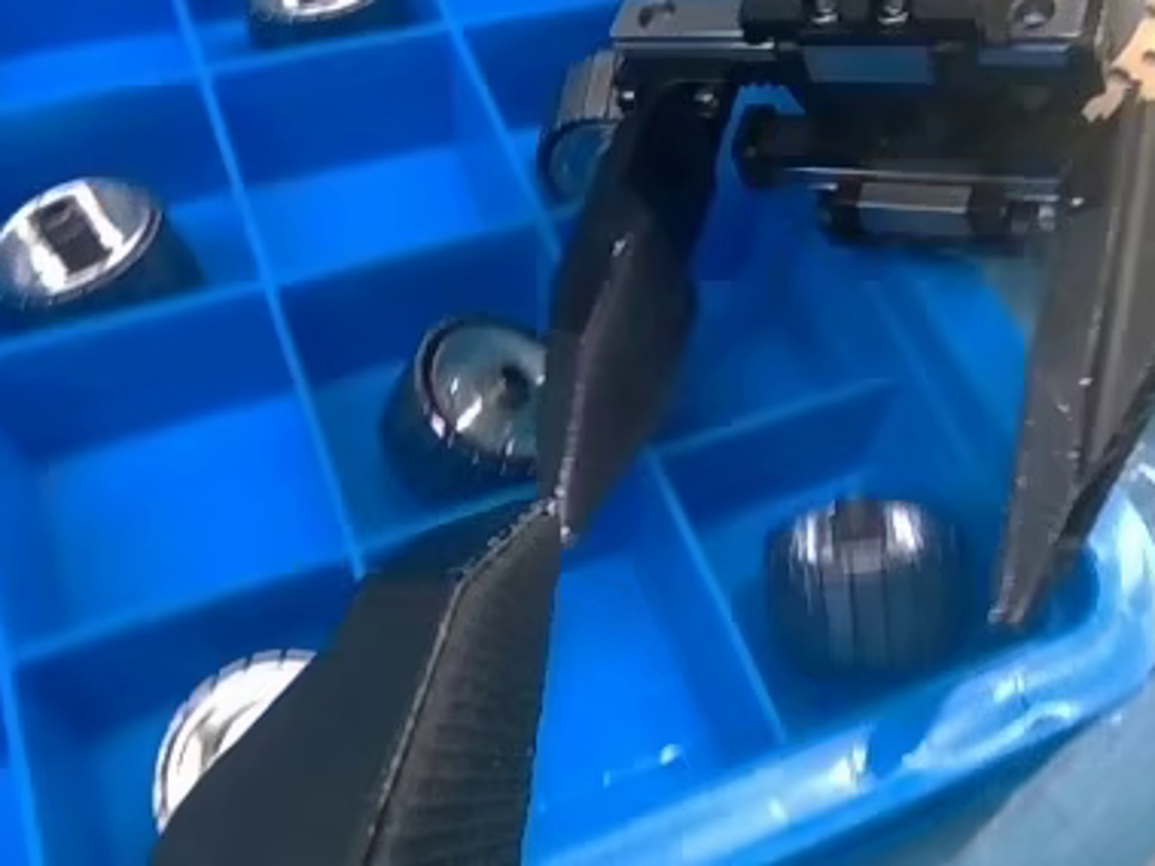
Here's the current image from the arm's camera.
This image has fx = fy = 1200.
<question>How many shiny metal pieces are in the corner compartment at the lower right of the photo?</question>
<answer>There is one shiny metal piece in that corner compartment.</answer>
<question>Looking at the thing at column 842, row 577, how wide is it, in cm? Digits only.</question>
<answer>3.3</answer>
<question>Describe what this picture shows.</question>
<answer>A black robotic gripper reaches over a blue tray divided into compartments, some of which hold shiny, rounded metal parts while others are empty.</answer>
